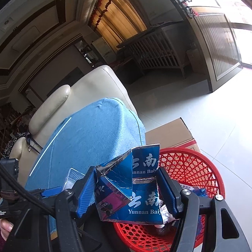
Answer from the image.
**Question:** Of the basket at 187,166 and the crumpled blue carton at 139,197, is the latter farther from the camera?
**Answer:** no

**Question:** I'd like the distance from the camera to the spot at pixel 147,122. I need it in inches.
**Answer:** 52.2in

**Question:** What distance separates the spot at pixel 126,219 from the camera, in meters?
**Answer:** 0.097m

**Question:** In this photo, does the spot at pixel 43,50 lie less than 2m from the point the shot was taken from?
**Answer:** no

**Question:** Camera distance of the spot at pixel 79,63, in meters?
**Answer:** 4.099m

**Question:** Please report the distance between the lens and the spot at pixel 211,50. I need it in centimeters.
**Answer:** 80.6cm

